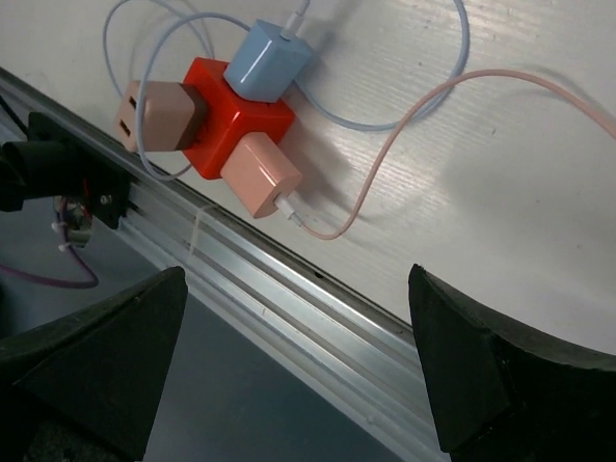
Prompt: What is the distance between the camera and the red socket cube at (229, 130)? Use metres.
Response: 0.260 metres

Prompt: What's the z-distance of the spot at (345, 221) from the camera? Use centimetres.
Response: 29.3 centimetres

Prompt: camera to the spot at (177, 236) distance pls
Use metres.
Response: 0.402 metres

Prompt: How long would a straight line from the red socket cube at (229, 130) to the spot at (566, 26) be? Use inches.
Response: 7.6 inches

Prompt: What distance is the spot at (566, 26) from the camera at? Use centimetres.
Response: 19.9 centimetres

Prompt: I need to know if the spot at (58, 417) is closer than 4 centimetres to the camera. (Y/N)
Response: N

